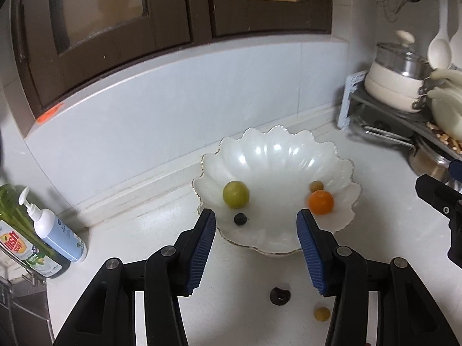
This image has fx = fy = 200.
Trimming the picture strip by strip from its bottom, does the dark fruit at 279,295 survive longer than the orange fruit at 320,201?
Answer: no
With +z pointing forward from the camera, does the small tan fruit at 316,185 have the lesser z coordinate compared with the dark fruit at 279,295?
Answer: no
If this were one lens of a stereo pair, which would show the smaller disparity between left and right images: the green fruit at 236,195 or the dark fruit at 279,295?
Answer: the green fruit
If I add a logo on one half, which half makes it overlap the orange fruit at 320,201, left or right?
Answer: right
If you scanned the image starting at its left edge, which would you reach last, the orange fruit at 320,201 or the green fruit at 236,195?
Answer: the orange fruit
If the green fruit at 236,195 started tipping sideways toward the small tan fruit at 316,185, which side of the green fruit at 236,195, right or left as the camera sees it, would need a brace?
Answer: right
